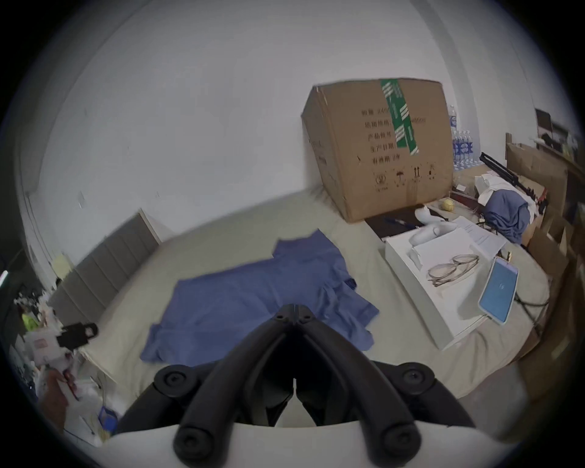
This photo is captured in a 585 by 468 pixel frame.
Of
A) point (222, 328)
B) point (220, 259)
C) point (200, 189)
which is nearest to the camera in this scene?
point (222, 328)

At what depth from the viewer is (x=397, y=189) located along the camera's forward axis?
544 millimetres

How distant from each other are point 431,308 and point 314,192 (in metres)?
0.914

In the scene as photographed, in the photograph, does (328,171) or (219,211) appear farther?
(219,211)

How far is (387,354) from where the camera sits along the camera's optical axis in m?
0.222

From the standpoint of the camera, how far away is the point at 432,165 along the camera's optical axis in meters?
0.487

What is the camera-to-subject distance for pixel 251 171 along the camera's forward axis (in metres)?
1.091

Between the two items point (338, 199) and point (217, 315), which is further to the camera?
point (338, 199)

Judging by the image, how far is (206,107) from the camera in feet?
2.790

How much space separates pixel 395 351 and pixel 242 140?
121.9 centimetres

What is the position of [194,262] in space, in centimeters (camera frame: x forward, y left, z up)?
(72.6, 45.8, -13.1)

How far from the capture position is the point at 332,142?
485mm

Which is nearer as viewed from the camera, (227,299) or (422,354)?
(422,354)

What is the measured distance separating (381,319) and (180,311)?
0.571 metres

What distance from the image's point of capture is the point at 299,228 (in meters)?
0.695

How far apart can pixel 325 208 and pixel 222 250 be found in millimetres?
509

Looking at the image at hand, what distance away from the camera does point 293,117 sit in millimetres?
924

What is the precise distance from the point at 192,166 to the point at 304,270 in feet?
3.623

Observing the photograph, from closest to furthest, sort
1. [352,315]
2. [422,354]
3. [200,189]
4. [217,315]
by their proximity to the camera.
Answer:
[422,354] → [352,315] → [217,315] → [200,189]

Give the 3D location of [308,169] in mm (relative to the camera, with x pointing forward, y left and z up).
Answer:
(1094, -110, 429)

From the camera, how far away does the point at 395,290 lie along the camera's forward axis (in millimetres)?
325

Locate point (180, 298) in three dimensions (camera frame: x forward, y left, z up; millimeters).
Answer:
(515, 403, -231)

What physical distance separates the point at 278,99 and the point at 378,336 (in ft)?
3.979
